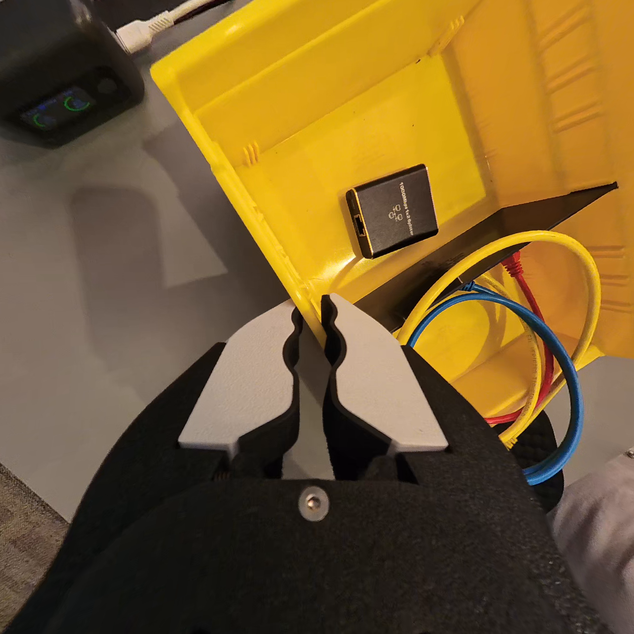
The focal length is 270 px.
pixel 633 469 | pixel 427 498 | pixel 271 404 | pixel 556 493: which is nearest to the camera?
pixel 427 498

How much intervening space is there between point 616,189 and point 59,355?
1.257ft

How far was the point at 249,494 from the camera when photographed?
5.0 cm

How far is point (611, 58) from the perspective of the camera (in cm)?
13.2

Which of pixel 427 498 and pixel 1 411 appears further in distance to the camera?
pixel 1 411

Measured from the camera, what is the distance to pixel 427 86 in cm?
18.7

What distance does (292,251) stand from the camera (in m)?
0.200

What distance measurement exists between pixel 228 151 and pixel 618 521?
0.644m

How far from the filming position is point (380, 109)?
0.185 meters

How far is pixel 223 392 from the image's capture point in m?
0.076

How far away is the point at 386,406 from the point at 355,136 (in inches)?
7.48

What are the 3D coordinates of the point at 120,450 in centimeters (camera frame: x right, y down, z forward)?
(-4.5, 3.1, 6.1)

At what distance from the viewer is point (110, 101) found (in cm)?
15.3

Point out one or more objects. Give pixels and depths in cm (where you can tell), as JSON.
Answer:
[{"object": "thin black divider", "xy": [516, 217], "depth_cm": 19.6}, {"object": "small black switch", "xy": [394, 210], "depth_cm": 18.8}, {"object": "yellow plastic bin", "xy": [240, 113], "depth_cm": 12.5}, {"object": "pale grey worktop", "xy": [102, 274], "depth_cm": 18.9}, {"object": "white cable", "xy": [144, 30]}, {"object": "red cord", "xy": [528, 295]}]

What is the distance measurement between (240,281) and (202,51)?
13.6 cm

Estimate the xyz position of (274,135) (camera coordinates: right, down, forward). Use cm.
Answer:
(-2.6, -11.3, 16.6)

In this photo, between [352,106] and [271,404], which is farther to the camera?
[352,106]

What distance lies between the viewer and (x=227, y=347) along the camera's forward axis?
92 millimetres
